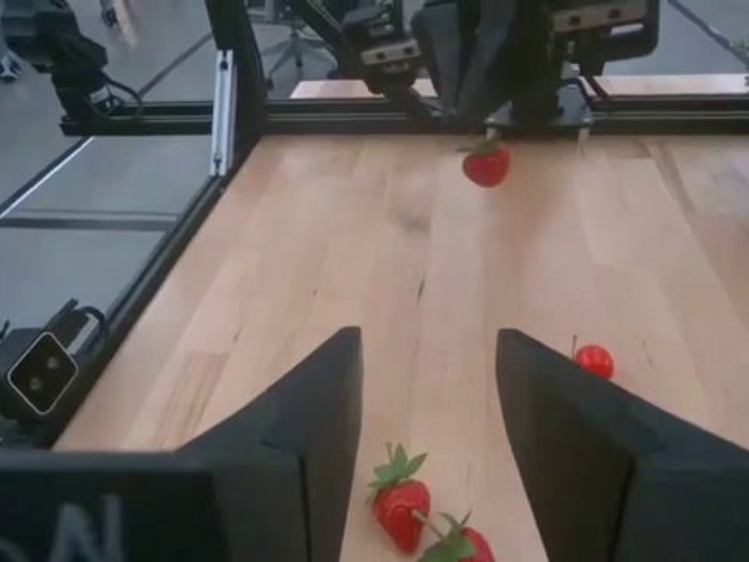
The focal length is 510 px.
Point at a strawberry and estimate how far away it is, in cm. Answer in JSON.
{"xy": [400, 498], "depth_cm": 26.7}
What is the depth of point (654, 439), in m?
0.063
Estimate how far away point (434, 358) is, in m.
0.373
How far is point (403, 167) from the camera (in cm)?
59.3
